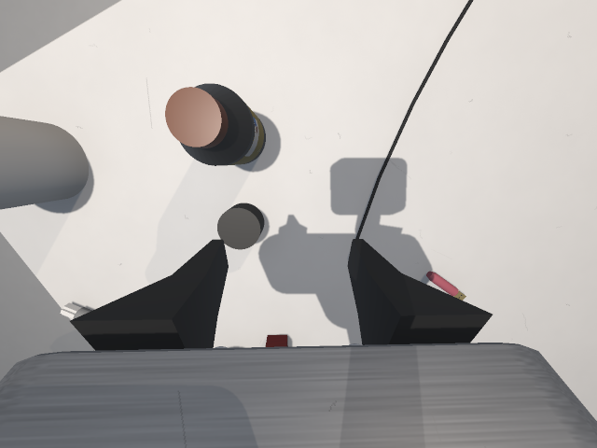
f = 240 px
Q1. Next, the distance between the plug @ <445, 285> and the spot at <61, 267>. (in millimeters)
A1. roughly 417 millimeters

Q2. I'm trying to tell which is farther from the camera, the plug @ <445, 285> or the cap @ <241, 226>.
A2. the plug

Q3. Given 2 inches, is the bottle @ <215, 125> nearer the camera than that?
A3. no

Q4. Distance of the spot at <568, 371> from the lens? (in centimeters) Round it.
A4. roughly 30 centimeters

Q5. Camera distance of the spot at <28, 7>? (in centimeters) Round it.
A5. roughly 86 centimeters

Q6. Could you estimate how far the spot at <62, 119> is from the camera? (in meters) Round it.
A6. roughly 0.23 meters

